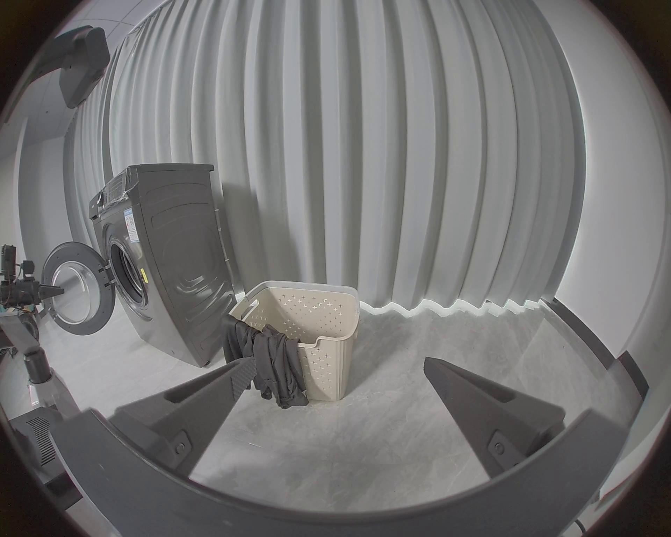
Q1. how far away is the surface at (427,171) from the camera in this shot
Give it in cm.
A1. 71.2 centimeters.

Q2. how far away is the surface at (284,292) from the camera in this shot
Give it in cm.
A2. 67.8 centimeters.

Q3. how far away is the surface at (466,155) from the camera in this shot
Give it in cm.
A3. 66.3 centimeters.

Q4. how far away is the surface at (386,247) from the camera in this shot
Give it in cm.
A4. 89.5 centimeters.

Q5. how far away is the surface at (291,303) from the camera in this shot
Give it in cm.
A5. 69.5 centimeters.

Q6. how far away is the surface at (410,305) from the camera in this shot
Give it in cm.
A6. 100.5 centimeters.

